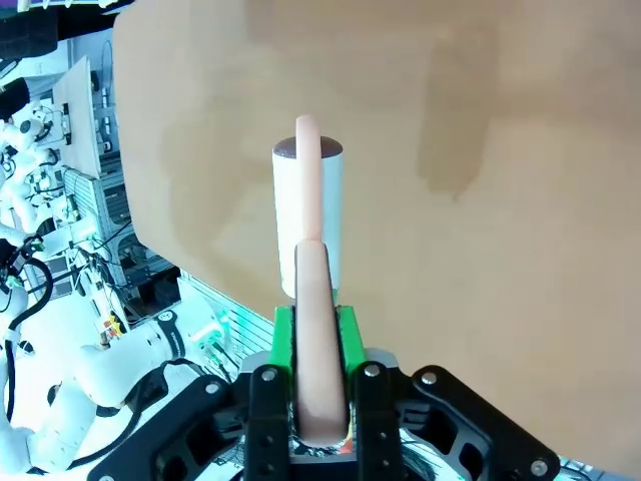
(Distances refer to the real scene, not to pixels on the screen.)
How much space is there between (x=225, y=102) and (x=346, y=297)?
31.8cm

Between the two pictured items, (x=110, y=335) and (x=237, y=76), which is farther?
(x=110, y=335)

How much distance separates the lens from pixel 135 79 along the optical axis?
0.651 metres

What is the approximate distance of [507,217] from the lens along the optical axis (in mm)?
285

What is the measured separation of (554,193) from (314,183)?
201 millimetres

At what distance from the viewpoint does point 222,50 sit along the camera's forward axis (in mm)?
451

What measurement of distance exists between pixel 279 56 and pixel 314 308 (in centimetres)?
34.6

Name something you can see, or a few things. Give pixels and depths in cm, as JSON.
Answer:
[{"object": "table", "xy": [501, 150], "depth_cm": 26.9}, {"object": "roller", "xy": [308, 214], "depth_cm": 19.6}]

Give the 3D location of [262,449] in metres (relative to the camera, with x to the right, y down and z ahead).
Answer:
(-0.016, 0.055, 0.088)

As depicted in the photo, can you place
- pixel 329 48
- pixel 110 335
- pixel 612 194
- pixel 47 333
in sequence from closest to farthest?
pixel 612 194 < pixel 329 48 < pixel 110 335 < pixel 47 333

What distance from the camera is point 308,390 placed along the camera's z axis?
127 millimetres

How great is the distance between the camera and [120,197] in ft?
5.618

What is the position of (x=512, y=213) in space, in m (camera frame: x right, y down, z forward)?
(0.162, -0.028, 0.280)

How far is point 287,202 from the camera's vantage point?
20.5 centimetres

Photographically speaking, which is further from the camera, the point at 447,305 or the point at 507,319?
the point at 447,305

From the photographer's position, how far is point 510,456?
3.10 inches

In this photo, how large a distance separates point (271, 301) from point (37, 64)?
496.8cm

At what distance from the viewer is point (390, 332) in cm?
42.0
